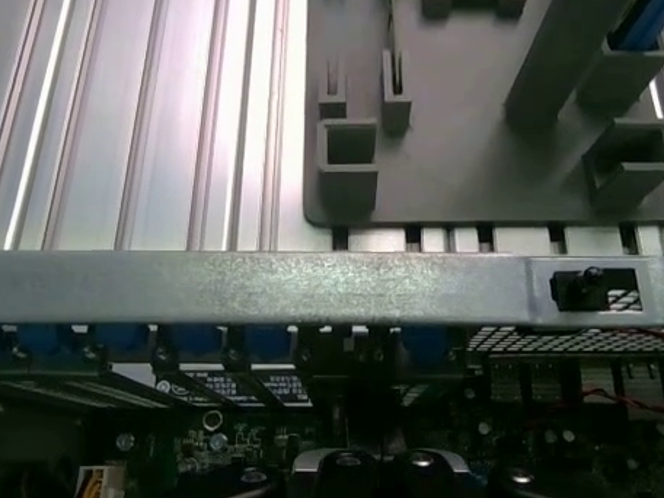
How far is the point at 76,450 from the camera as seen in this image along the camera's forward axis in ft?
0.822

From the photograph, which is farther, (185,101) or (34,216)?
(185,101)

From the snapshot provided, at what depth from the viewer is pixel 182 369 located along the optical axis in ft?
0.548

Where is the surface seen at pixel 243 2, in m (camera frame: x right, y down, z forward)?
(-0.058, -0.163, 0.375)

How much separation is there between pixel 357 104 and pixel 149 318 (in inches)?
9.50

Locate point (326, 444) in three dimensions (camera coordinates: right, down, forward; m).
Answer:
(-0.002, 0.088, 0.259)

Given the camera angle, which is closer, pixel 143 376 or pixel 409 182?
pixel 143 376

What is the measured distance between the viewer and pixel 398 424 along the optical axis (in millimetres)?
257

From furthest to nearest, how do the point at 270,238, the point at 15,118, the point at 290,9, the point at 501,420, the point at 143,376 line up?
the point at 290,9, the point at 15,118, the point at 270,238, the point at 501,420, the point at 143,376

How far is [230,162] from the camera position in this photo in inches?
13.06

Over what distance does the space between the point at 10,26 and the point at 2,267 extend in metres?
0.310

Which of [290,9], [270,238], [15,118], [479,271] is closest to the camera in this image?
[479,271]

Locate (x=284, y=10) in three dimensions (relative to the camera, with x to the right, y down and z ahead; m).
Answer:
(-0.031, -0.156, 0.371)

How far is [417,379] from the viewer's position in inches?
6.43

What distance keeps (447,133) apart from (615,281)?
0.217 m

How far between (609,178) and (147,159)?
0.835 feet

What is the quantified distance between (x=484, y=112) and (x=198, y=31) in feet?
0.616

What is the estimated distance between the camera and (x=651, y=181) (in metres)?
0.288

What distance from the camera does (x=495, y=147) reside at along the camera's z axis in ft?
1.073

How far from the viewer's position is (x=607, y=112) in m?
0.334

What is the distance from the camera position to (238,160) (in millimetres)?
332

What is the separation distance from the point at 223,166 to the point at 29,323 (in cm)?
21.4

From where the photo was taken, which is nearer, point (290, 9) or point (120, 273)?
point (120, 273)
